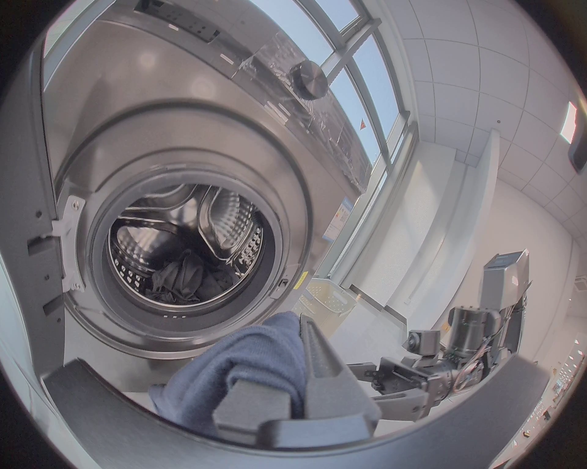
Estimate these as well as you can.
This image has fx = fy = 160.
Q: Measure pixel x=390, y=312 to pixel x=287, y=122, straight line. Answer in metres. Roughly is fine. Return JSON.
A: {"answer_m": 2.81}
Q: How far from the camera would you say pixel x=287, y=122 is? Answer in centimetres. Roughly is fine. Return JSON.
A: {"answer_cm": 19}
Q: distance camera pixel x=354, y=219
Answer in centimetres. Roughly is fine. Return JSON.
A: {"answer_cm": 199}
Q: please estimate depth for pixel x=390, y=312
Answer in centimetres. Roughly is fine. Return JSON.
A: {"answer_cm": 209}
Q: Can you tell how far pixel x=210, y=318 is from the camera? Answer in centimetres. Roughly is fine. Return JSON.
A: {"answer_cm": 30}
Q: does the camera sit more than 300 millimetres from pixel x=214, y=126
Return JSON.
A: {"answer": false}
